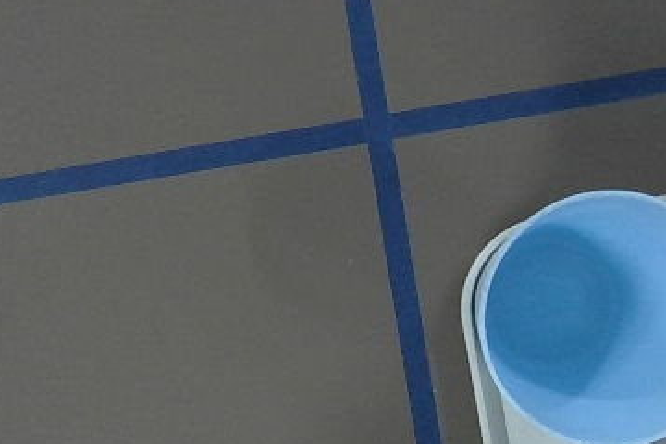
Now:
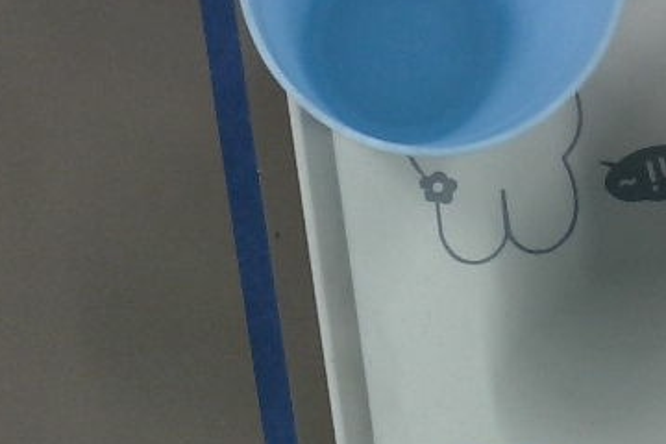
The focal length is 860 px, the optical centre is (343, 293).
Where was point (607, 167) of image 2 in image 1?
out of view
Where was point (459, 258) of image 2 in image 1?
out of view
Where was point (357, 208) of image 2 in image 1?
[514, 420]
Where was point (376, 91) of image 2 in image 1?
[526, 334]
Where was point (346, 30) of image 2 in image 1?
[503, 290]
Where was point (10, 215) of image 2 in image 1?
[249, 434]
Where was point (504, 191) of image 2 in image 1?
hidden
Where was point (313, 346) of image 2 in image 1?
out of view
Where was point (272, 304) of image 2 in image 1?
out of view
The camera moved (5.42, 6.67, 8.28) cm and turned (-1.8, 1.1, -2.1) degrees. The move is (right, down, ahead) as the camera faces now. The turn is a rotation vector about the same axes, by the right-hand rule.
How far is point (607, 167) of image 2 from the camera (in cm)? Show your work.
Same point in image 1: out of view, so can't triangulate
Estimated depth ≈ 25.5 cm
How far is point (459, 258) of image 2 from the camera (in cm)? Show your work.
Same point in image 1: out of view, so can't triangulate
Estimated depth ≈ 25.6 cm
